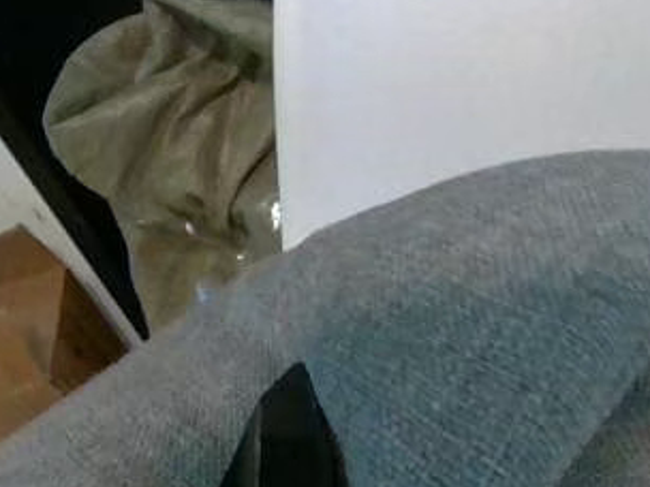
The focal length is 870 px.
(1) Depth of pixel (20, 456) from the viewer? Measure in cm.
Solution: 11.1 cm
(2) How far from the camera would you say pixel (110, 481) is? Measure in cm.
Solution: 10.2 cm
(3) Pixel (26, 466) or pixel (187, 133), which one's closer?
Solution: Pixel (26, 466)
